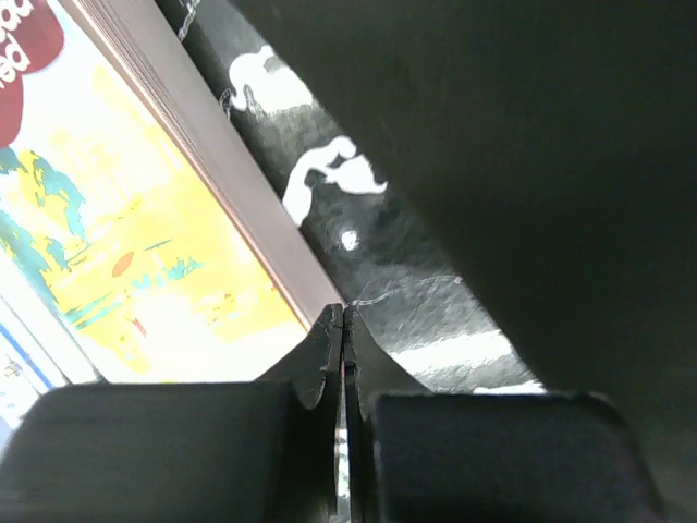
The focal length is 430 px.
- Check whether the distance from the camera to the book located at [142, 262] exceeds 4 in.
a) No b) Yes
- b)
- Is the point at [150, 102] less than 10 in from the camera?
a) Yes b) No
- a)
- Estimate the distance between the camera and the point at [472, 84].
a) 5 in b) 11 in
- a)
